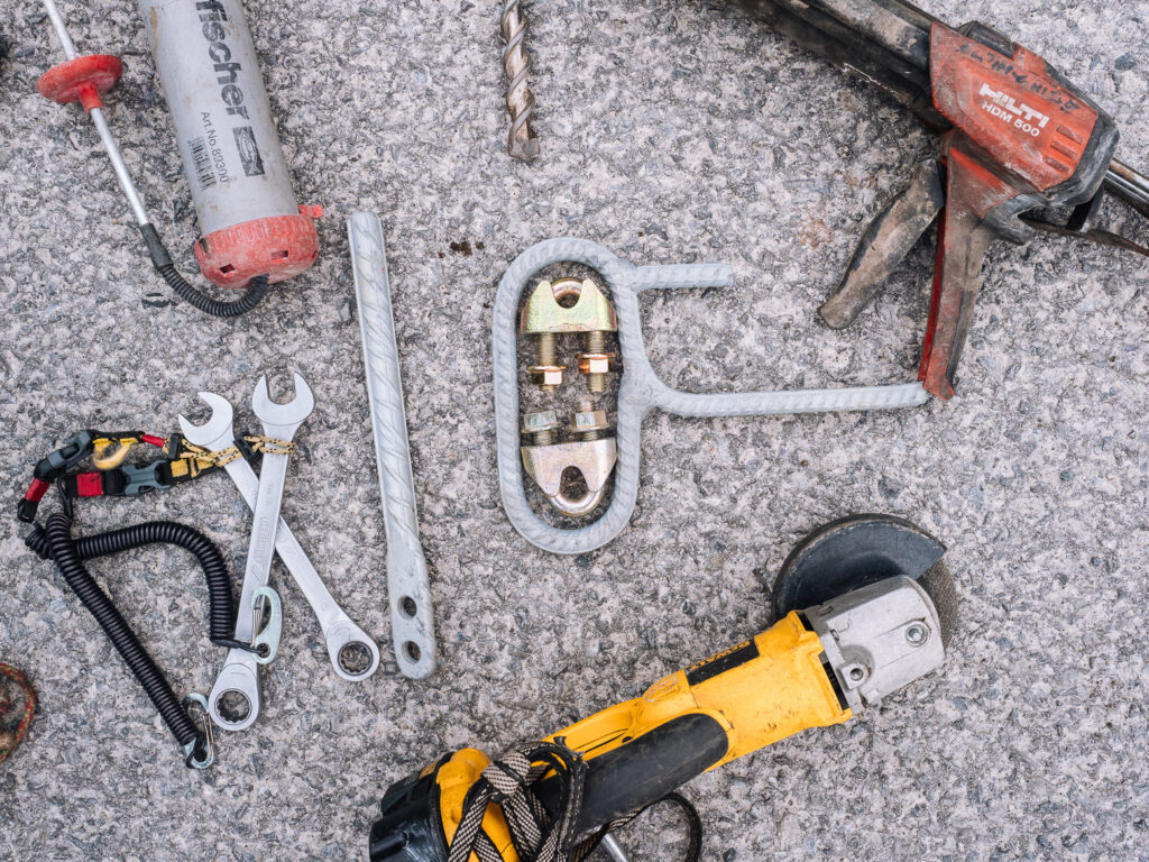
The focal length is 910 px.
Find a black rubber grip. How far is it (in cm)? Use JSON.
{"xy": [643, 770], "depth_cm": 55.8}
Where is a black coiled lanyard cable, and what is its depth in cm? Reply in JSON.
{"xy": [120, 627], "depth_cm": 62.9}
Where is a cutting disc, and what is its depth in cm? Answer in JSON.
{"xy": [865, 566], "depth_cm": 63.6}
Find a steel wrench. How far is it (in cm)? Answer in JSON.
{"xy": [259, 551], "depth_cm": 63.0}
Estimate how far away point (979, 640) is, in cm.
66.2
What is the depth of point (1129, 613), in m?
0.663
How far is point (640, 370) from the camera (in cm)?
61.8
